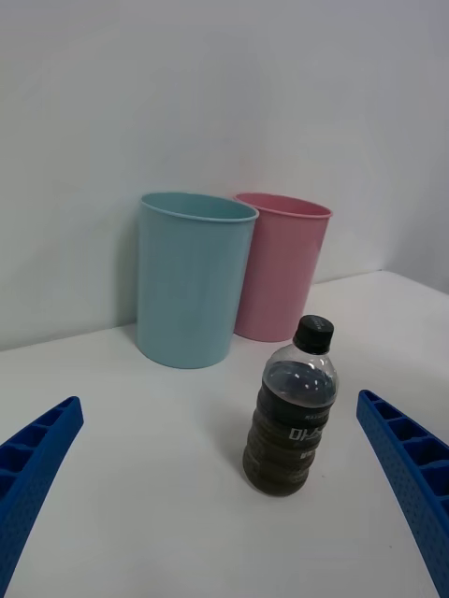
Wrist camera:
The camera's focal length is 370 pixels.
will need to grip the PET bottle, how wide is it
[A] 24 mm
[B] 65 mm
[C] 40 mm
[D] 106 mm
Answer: [B]
